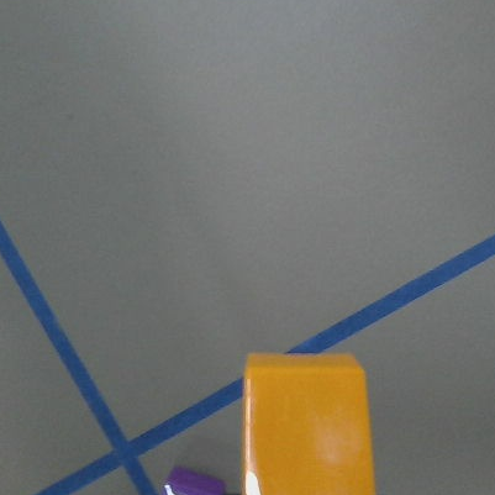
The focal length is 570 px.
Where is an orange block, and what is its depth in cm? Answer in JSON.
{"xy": [307, 436], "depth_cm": 13.8}
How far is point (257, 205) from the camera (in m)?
0.33
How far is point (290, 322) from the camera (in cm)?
32.2
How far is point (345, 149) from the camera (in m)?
0.32
